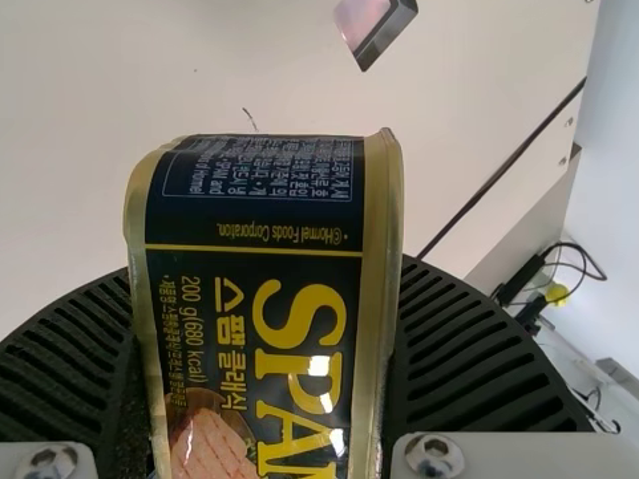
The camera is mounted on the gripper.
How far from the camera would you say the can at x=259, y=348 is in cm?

~9.6 cm

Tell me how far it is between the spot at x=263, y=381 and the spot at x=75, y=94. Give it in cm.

~16.3 cm

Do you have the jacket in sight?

no

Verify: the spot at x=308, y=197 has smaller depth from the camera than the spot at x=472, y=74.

yes

